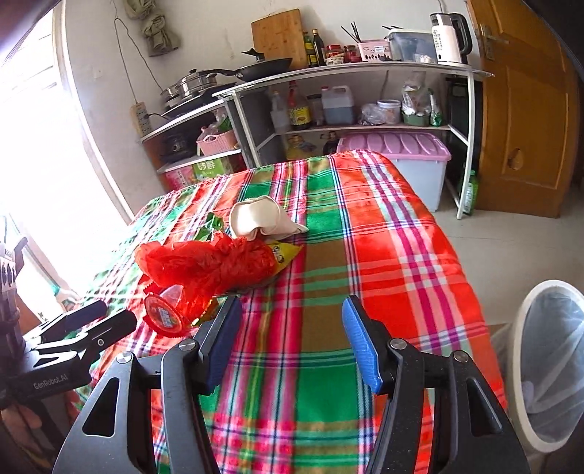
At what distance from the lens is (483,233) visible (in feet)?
2.523

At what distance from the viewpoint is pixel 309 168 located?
1.299ft

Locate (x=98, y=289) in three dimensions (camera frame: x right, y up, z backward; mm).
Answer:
(-344, -79, -289)

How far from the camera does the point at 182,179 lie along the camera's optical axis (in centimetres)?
128.1

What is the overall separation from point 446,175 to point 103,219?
6.844ft

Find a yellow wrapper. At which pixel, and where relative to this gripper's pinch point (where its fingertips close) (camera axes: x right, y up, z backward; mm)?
(285, 253), offset (-6, 28, -100)

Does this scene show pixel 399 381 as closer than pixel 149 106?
Yes

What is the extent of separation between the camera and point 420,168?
0.817 metres

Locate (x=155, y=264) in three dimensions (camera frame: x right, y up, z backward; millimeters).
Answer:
(-97, -14, -142)

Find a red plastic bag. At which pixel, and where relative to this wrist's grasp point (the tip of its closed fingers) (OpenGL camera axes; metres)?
[208,264], offset (-0.062, 0.022, -0.031)

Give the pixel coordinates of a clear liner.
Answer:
(548,365)

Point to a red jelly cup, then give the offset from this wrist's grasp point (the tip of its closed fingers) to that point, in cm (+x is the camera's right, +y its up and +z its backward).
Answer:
[164, 315], offset (-11.1, -2.5, -3.9)

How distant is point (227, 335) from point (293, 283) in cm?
12.6

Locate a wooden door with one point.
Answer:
[526,109]

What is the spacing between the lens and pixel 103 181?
93.4cm

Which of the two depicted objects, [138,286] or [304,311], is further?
[138,286]

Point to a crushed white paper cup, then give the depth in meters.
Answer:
[261,219], 0.196 meters

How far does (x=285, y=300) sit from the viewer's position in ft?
0.668

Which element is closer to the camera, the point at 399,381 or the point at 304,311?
the point at 399,381

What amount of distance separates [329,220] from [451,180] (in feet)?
3.787

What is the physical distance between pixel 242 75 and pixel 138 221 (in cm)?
79.3

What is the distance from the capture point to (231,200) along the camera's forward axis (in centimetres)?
36.8

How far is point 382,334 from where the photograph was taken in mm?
82
